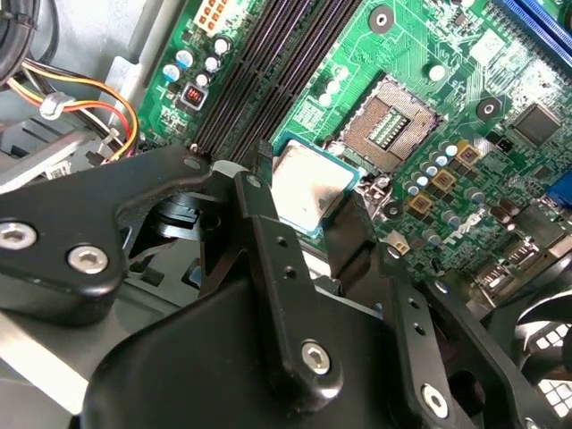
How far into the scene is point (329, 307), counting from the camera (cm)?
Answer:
The camera is 8.7 cm from point (329, 307).
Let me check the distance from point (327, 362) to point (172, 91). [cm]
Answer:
Approximately 16.3 cm.
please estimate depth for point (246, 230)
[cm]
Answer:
That's 9.3 cm.
